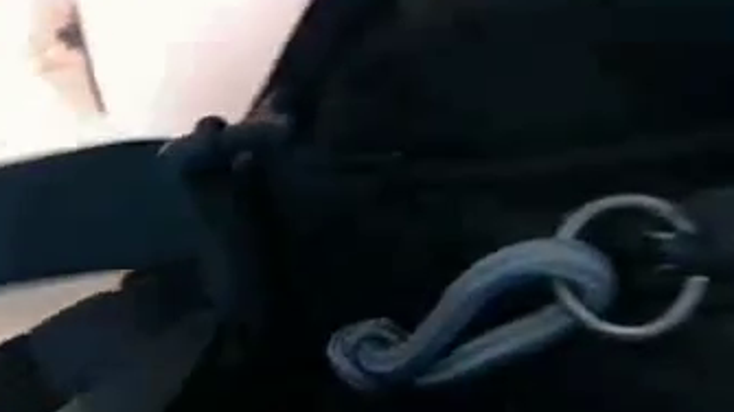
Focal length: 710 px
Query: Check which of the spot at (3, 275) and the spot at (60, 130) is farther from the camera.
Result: The spot at (60, 130).
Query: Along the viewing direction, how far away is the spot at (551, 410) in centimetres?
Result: 8.2 centimeters.
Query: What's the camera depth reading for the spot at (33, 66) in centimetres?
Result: 18.2 centimeters.
